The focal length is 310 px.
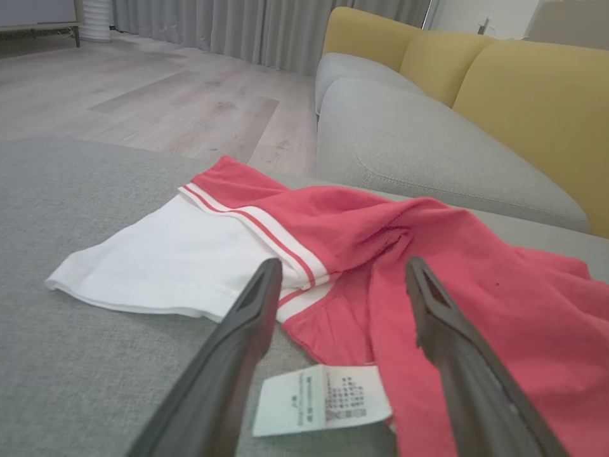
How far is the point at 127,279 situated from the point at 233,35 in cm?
365.8

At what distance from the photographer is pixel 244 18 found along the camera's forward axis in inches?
123.78

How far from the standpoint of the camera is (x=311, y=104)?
2334 mm

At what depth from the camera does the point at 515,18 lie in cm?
154.1

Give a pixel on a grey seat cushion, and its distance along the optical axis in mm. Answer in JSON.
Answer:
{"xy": [424, 152], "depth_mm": 621}

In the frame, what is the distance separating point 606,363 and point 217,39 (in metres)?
3.822

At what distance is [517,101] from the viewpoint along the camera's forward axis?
3.224 feet

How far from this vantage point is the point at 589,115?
69.1 cm

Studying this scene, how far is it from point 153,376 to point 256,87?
2.564 m

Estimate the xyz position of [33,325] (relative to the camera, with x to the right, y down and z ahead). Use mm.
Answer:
(-136, 49, 166)

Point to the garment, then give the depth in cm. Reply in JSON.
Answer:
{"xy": [506, 304], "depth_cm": 17.0}

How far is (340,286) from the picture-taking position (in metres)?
0.204

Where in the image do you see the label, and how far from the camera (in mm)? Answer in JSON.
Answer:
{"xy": [319, 397], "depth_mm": 138}

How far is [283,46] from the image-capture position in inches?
128.03

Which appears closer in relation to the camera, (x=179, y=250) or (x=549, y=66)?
(x=179, y=250)

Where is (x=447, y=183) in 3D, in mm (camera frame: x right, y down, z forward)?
(271, -85, 563)

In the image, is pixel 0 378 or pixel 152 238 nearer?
pixel 0 378

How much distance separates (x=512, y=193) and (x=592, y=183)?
274 millimetres

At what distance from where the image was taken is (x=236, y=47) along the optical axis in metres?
3.288

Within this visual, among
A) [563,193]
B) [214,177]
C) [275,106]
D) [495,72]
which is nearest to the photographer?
[214,177]
